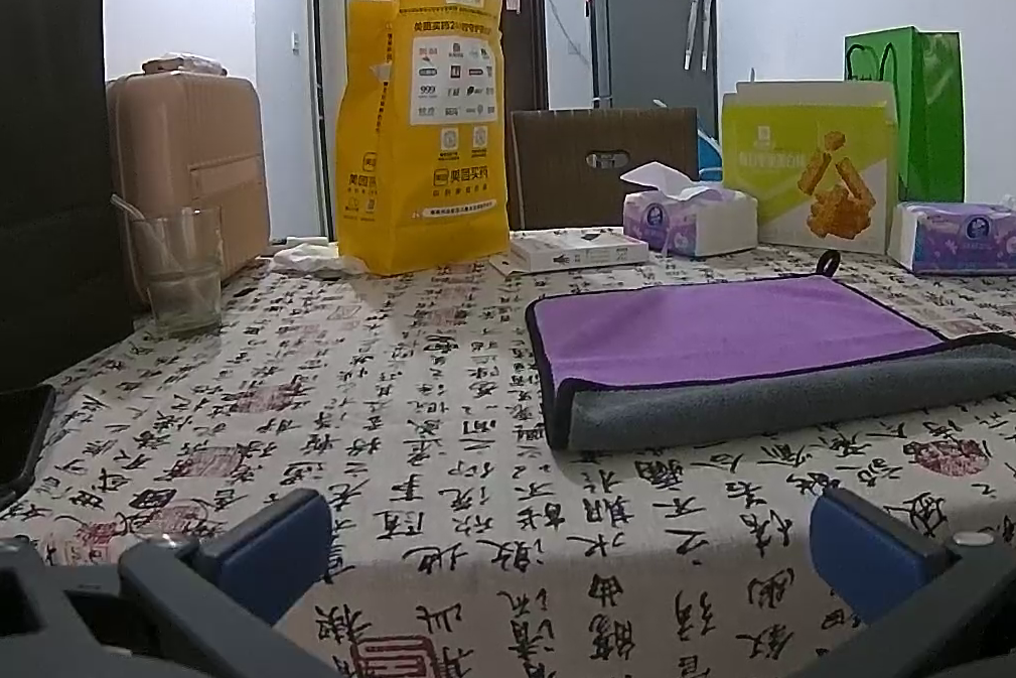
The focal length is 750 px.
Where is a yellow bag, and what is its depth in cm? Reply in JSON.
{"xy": [423, 101], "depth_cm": 73.5}
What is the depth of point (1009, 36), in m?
1.12
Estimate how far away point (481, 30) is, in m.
0.77
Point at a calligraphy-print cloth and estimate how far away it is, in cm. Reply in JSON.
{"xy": [495, 564], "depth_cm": 27.1}
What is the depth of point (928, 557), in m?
0.10
